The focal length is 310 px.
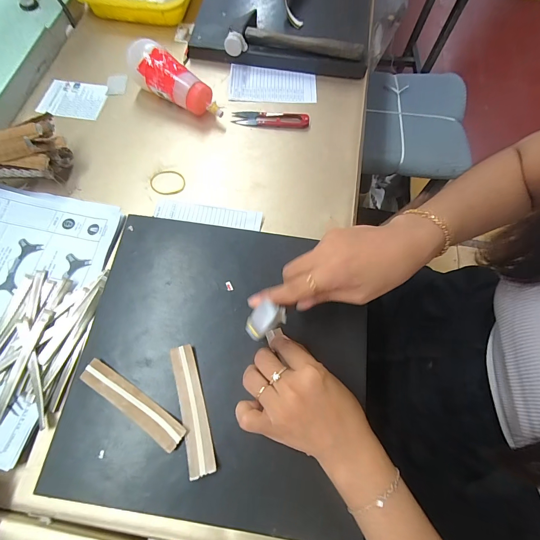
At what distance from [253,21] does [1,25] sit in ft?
1.350

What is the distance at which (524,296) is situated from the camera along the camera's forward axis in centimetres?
23.2

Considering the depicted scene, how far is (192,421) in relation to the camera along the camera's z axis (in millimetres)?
302

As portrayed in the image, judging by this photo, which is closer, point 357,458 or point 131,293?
point 357,458

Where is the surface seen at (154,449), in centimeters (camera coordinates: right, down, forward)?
(-11.1, 17.2, 29.3)

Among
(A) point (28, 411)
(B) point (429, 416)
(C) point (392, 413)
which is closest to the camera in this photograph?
(A) point (28, 411)

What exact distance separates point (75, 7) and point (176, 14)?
171 mm

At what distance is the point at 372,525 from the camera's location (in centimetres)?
23.7

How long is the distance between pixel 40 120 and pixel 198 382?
0.387 m

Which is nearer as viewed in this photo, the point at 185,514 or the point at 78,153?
the point at 185,514

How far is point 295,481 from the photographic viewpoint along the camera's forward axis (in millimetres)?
291

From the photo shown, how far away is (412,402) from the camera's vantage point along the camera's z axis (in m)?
0.385

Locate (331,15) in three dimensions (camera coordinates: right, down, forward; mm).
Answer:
(114, -474, 568)

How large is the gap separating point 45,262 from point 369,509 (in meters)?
0.431

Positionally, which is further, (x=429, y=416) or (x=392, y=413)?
(x=392, y=413)

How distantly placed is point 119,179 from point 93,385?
0.904 feet

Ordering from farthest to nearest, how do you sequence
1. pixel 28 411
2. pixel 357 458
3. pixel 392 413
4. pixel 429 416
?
pixel 392 413 > pixel 429 416 > pixel 28 411 > pixel 357 458

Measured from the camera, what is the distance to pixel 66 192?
0.419 m

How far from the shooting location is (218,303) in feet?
1.145

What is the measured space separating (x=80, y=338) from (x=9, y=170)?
230mm

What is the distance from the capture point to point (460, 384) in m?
0.353

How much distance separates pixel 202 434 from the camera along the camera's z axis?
0.974 ft

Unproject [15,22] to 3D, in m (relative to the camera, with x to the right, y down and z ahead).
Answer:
(-0.421, -0.409, 0.504)
